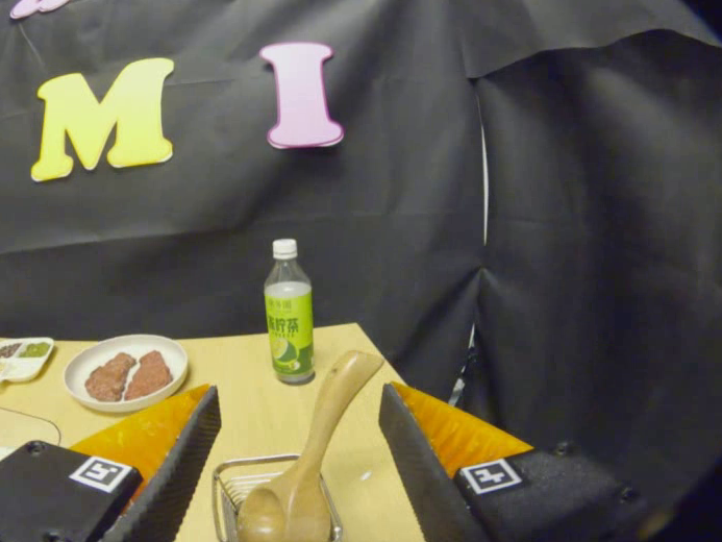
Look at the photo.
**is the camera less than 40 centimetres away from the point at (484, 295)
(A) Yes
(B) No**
(B)

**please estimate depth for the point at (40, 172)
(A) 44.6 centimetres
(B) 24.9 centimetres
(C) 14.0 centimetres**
(A)

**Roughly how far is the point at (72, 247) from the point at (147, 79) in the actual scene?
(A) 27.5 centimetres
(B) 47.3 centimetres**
(B)

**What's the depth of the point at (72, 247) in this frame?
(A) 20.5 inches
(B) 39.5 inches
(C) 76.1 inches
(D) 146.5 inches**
(A)

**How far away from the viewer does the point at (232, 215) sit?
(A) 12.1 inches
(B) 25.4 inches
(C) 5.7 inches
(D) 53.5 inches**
(B)

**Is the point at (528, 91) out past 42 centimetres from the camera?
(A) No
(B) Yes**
(B)

